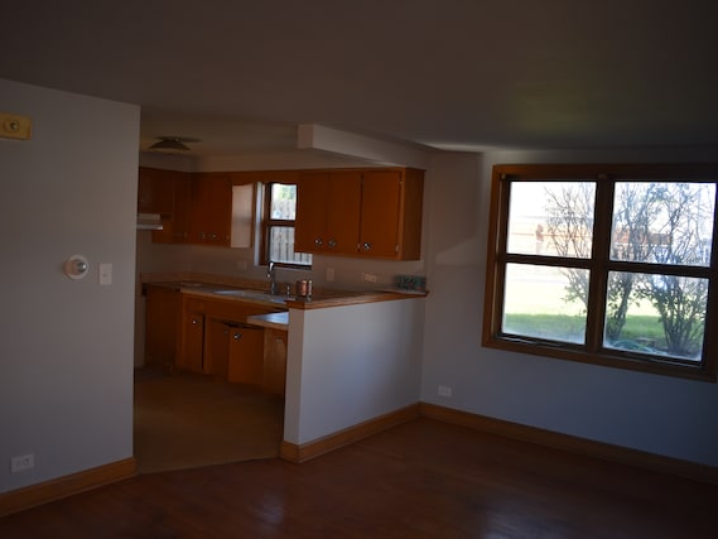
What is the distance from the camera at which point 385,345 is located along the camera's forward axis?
514 centimetres

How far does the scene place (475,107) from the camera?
11.1 ft

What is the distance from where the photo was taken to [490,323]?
5.25 metres

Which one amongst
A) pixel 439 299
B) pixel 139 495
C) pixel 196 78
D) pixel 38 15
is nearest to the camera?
pixel 38 15

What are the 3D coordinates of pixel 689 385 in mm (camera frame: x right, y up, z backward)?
(2258, -793, -4489)

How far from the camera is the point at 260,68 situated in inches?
108

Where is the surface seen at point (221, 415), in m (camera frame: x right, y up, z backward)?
(-1.11, -1.18, -5.23)

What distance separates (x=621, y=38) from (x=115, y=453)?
3.43m

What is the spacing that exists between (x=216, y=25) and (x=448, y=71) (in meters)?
0.97

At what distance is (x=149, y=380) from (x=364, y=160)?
3.13 meters

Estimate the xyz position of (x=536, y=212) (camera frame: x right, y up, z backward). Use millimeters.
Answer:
(1389, 444, -5107)

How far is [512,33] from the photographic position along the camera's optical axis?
6.89ft

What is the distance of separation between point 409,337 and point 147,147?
117 inches

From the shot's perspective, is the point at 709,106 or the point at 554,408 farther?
the point at 554,408

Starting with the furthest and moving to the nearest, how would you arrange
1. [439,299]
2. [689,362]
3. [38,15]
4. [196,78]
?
[439,299], [689,362], [196,78], [38,15]

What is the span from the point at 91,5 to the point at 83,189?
1.79 metres

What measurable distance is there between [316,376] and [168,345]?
2.74 meters

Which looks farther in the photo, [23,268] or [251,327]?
[251,327]

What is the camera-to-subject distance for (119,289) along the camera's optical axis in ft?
12.5

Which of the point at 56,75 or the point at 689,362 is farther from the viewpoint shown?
the point at 689,362

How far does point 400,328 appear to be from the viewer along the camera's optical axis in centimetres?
531

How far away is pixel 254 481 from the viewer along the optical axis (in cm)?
397

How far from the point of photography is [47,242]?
11.3ft
